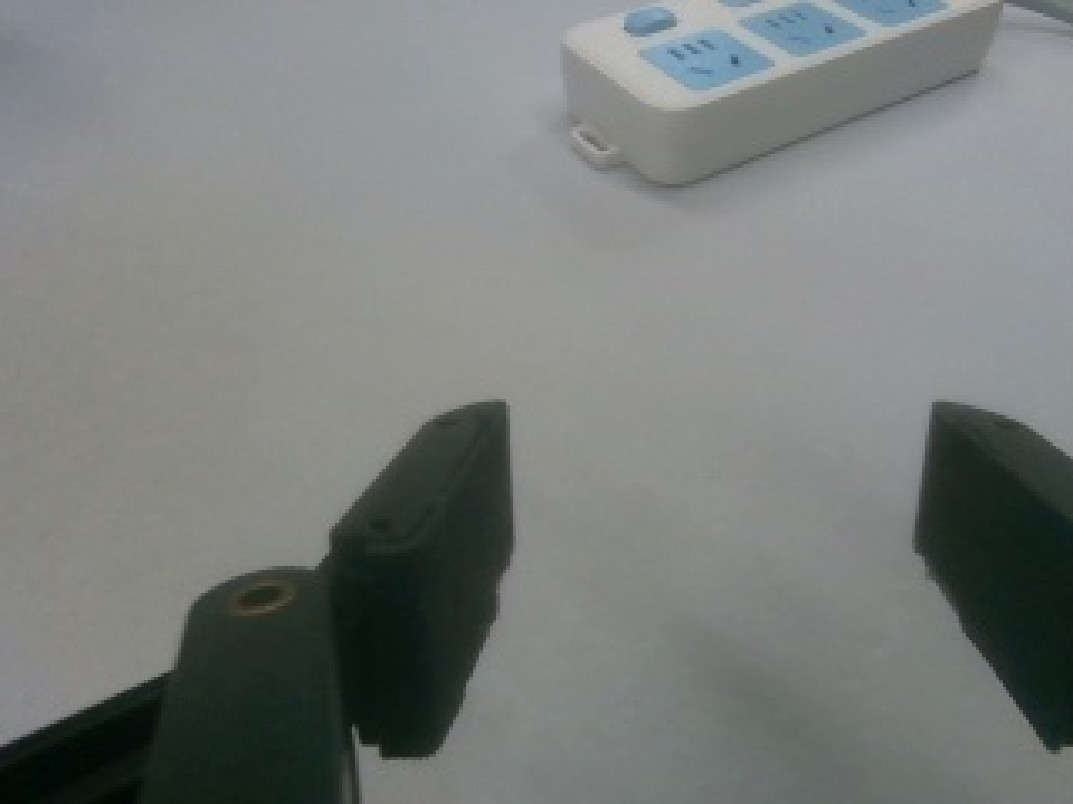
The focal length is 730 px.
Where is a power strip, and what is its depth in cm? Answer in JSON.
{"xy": [782, 65], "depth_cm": 23.6}
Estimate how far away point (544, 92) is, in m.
0.283
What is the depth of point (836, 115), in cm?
25.9
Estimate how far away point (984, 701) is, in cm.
13.7
